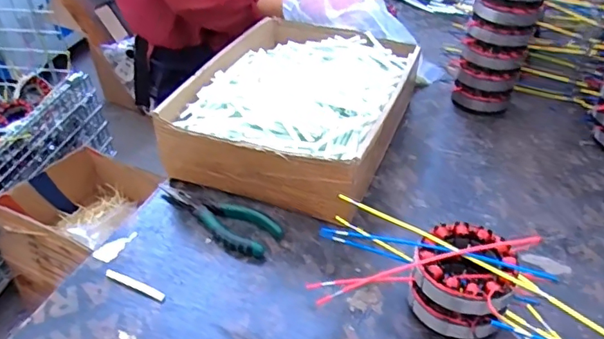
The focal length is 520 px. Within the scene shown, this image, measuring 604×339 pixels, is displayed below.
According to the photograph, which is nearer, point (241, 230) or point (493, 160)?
point (241, 230)

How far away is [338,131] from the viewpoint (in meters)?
0.58

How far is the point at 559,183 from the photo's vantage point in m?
0.62

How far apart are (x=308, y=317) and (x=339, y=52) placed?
0.41 m

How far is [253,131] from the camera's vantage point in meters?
0.57

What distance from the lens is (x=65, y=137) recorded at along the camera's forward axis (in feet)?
4.01

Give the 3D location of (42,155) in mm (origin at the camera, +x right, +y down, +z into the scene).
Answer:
(-583, -31, 1160)

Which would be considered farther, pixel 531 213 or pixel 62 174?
pixel 62 174

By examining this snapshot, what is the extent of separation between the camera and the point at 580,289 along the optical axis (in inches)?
19.32

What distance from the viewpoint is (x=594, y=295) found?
48.6 cm

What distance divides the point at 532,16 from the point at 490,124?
5.92 inches

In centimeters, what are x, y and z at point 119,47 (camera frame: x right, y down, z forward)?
(-37.7, -25.2, 107.2)

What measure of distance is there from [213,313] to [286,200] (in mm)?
142

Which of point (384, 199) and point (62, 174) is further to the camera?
point (62, 174)

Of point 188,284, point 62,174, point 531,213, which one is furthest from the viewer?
point 62,174

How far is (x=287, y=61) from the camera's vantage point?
2.340ft

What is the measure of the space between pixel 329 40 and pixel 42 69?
0.82m

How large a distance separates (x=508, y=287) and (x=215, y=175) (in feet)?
1.08

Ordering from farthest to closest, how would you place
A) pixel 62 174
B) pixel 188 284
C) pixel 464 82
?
pixel 62 174
pixel 464 82
pixel 188 284

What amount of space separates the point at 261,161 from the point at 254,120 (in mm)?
62

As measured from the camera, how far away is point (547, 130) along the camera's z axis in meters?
0.71

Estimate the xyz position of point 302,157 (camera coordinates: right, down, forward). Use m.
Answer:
(0.000, -0.012, 0.513)

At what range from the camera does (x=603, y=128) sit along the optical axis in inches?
26.29
